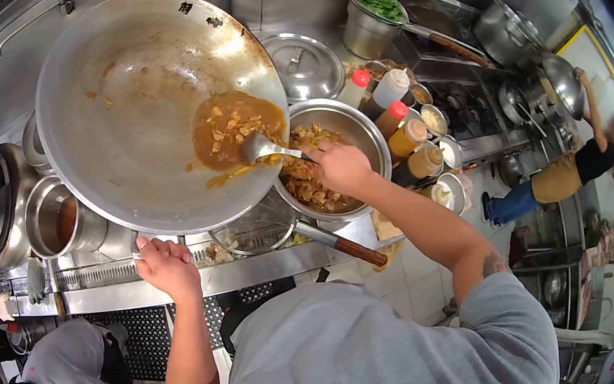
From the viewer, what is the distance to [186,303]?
0.321m

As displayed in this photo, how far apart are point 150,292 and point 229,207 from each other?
14.32 inches

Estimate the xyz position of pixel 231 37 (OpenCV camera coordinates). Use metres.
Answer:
(-0.173, -0.396, 0.553)

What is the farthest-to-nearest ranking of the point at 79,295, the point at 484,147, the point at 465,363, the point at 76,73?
the point at 484,147 > the point at 79,295 > the point at 76,73 > the point at 465,363

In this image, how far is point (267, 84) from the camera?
60.9 centimetres

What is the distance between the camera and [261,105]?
0.607m

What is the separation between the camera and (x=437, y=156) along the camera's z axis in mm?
589

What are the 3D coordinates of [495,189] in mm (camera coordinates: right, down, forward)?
(1580, -32, 1712)

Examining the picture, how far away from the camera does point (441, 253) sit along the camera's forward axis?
1.194 feet

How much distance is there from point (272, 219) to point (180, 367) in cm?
46.0

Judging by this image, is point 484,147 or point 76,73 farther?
point 484,147

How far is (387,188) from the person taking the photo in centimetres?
44.5

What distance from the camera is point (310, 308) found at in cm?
36.3

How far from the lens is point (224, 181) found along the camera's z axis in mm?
548

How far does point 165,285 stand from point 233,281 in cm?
33.7

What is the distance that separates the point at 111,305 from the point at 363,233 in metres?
0.765

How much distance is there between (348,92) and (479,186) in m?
1.635

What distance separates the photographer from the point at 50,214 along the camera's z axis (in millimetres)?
475

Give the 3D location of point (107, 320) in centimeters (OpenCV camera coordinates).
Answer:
(-114.5, 77.4, 104.5)

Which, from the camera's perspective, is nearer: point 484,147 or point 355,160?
point 355,160

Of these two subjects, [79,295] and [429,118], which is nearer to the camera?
[79,295]

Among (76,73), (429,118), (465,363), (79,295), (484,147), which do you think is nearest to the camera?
(465,363)

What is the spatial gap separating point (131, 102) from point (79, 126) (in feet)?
0.515
